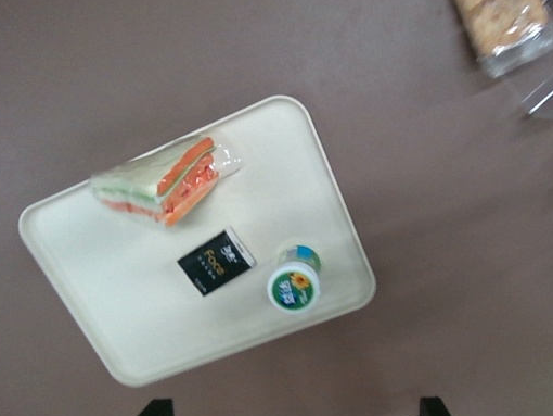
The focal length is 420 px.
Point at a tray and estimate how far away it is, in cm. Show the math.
Location: (94, 312)
Opposite edges: (66, 306), (340, 192)
Apparent size = sqrt((340 - 66)^2 + (306 - 192)^2) = 297 px
Physical size: about 38.5 cm
Distance = focal length * physical size / apparent size = 420 * 38.5 / 297 = 54.4 cm
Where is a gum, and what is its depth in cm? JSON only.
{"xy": [292, 286], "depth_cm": 43.8}
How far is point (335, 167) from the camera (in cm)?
47.8
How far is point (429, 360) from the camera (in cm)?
55.2
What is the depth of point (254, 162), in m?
0.478
